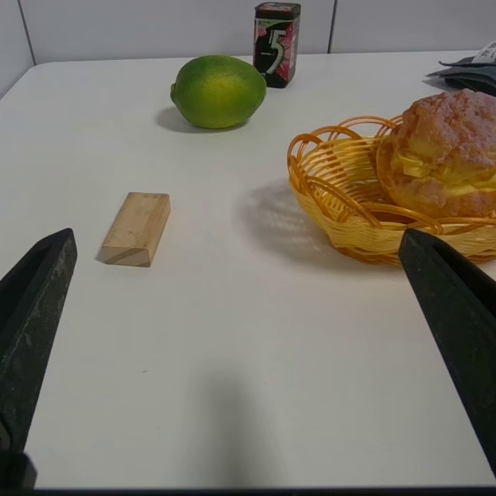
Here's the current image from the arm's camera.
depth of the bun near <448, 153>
Somewhere near 23.7 centimeters.

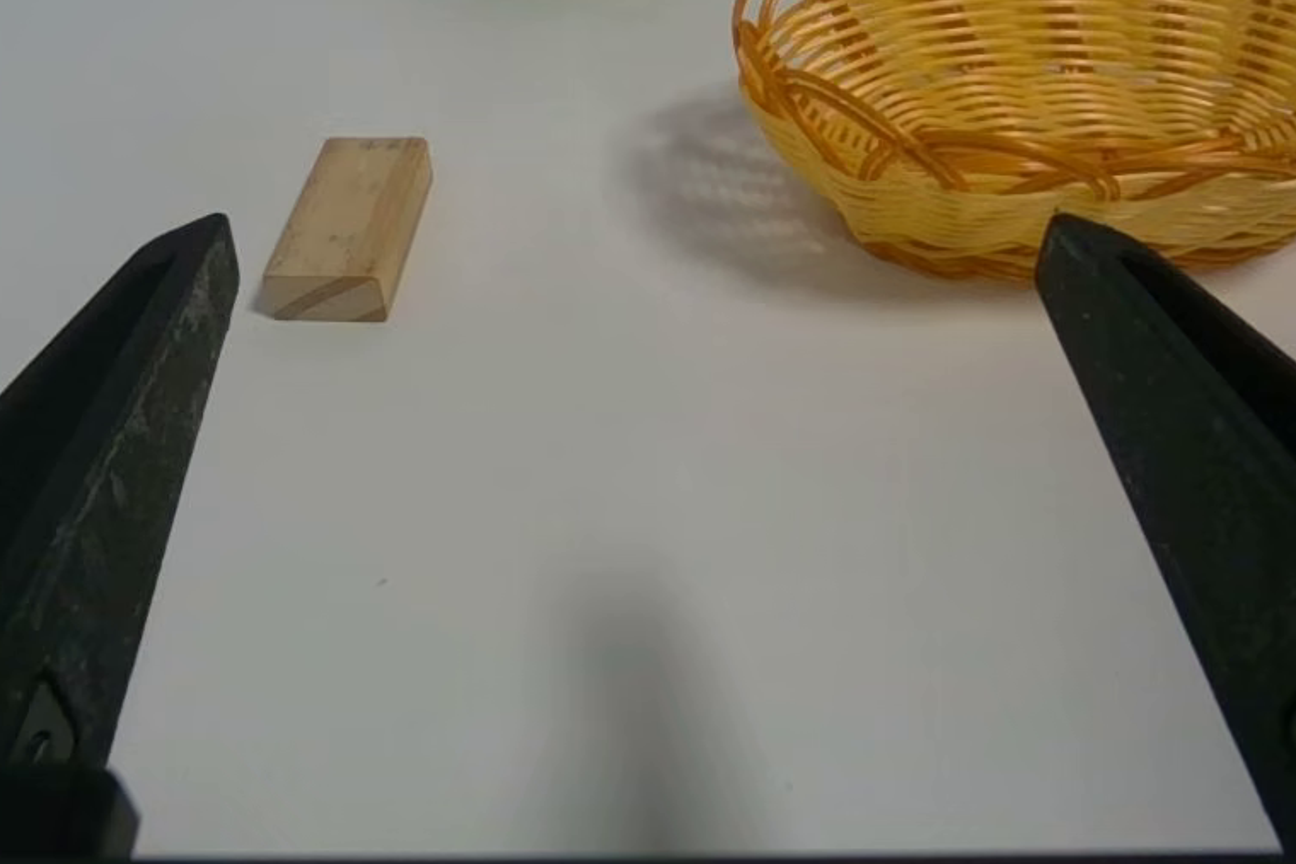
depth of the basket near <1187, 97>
Somewhere near 30.1 centimeters.

